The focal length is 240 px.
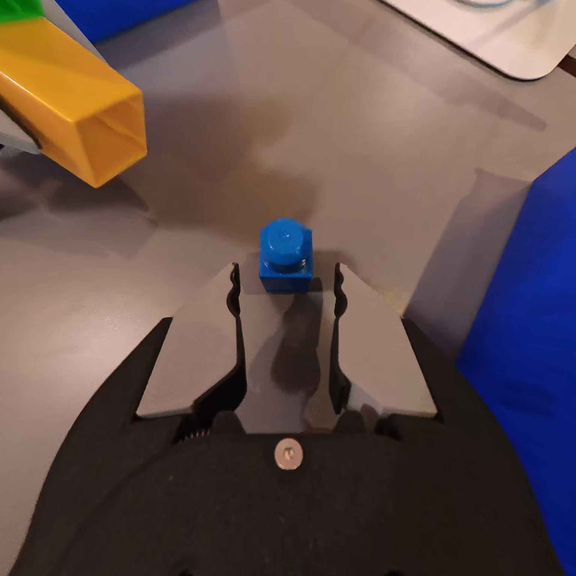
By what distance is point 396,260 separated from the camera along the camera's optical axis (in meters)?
0.181

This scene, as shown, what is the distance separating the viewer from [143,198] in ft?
0.633

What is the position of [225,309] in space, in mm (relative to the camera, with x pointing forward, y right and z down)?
(95, -25, 8)

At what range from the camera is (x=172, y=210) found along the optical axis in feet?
0.625

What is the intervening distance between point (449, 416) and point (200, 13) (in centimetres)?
37.0

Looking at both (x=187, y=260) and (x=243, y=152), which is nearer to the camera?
(x=187, y=260)

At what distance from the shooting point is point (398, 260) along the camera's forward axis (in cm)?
18.1

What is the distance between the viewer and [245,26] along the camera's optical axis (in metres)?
0.233

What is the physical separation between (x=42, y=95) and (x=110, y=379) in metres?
0.090

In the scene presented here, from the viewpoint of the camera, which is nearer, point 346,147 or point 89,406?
point 89,406

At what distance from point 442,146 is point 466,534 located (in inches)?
9.78

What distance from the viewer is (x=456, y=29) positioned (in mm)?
226

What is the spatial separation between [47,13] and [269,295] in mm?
160

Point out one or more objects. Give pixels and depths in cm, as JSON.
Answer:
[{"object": "yellow block", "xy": [78, 103], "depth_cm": 7.9}, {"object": "counter", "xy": [311, 93], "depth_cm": 21.5}, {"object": "small blue block", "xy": [285, 258], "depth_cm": 12.3}]

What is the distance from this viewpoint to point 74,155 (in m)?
0.091

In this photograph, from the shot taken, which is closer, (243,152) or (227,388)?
(227,388)

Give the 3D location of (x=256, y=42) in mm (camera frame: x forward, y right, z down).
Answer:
(229, -29, -233)

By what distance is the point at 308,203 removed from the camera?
7.55 inches
